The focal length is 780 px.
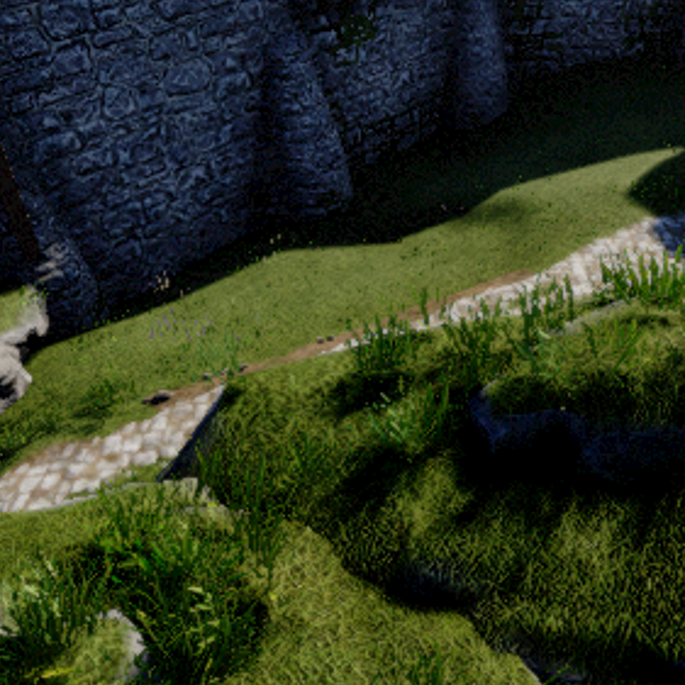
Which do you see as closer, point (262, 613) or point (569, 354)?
point (262, 613)

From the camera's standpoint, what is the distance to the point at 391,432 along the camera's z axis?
6975 millimetres

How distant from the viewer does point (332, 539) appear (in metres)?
6.78

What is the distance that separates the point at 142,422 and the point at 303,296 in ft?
20.5

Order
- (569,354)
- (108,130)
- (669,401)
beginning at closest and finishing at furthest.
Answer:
1. (669,401)
2. (569,354)
3. (108,130)

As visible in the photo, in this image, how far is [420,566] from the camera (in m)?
6.29

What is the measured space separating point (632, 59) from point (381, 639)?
2714 cm

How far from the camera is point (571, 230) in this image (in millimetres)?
19326

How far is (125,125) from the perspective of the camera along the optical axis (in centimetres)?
1987

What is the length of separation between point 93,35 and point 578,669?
56.6 feet

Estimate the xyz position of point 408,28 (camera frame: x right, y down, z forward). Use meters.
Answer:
(2.30, -10.22, 25.15)

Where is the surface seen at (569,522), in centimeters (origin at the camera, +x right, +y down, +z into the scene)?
(191, 149, 628)

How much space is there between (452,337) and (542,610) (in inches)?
141

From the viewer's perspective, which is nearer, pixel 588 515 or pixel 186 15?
pixel 588 515

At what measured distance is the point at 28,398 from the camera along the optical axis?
54.9 feet

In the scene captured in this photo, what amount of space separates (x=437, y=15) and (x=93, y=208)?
13237 millimetres

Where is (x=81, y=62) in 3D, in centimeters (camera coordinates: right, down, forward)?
(-563, -629, 1845)

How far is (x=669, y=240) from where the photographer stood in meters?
18.0

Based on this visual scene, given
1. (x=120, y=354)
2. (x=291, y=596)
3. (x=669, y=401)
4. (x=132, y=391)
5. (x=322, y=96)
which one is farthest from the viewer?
(x=322, y=96)

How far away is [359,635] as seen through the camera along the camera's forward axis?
6.09 meters

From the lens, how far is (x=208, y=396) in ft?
49.1

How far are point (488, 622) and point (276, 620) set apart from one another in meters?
1.63

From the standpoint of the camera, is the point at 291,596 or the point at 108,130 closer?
the point at 291,596
